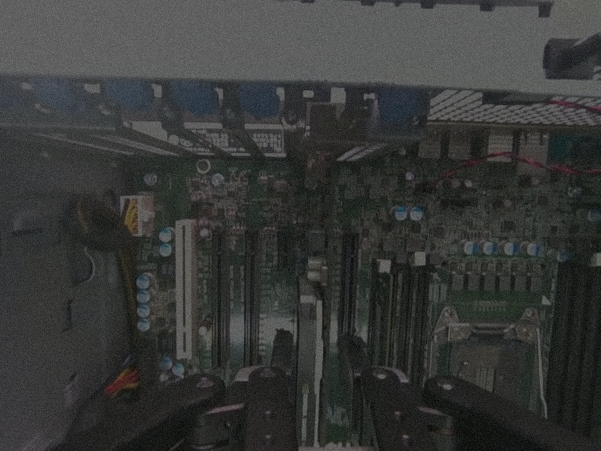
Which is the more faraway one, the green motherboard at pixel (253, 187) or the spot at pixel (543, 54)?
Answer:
the green motherboard at pixel (253, 187)
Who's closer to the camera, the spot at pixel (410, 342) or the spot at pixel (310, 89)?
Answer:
the spot at pixel (310, 89)
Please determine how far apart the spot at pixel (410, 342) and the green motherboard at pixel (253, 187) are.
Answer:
about 144 mm
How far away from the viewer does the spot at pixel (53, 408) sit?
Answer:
about 167 mm
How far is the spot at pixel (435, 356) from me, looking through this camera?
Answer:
about 244 mm
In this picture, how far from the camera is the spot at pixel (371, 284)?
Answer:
about 238 mm
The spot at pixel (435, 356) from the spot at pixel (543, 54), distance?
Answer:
about 207 mm
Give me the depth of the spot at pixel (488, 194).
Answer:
about 235 mm
